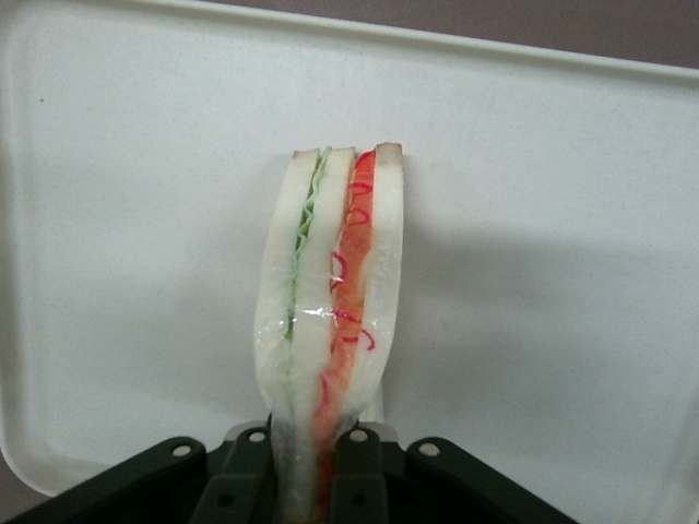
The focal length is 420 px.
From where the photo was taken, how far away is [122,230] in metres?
0.213

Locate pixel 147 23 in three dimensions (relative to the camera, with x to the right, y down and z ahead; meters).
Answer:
(-0.092, -0.109, 0.188)

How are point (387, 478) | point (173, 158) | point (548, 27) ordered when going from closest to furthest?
point (387, 478)
point (548, 27)
point (173, 158)

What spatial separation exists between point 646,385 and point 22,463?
0.345m

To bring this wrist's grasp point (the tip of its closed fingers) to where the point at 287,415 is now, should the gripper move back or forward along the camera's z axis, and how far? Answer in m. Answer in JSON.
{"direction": "back", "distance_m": 0.042}

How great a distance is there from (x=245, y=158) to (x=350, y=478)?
15.3 centimetres

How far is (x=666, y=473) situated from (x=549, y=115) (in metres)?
0.196

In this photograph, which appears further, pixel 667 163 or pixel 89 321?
pixel 89 321

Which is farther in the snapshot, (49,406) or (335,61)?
(49,406)

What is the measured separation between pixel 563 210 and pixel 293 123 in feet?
0.426

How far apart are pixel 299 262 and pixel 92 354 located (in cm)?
16.5

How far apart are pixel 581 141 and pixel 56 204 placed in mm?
253

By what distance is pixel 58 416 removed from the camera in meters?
0.243

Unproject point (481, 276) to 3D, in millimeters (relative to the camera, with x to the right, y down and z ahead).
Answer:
(62, 4, 204)

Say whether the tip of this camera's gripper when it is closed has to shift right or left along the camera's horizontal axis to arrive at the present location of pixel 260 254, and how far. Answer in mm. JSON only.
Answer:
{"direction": "left", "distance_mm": 34}

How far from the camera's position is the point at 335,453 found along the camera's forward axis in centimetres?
11.0

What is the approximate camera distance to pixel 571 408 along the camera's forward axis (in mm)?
217

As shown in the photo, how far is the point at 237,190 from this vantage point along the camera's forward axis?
0.203 meters

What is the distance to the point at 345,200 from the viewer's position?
0.149 m

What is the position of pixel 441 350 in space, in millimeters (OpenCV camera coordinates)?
(45, 42, 215)

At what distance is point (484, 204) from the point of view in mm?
196

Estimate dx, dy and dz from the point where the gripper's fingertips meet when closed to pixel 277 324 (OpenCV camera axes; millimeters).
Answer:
(-11, -35, -33)

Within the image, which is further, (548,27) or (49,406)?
(49,406)

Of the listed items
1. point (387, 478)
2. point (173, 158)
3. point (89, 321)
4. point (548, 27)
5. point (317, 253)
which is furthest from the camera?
point (89, 321)

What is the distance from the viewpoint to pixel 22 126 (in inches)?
8.01

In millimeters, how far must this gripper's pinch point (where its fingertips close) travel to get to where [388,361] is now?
63

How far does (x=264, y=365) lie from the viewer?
0.128 metres
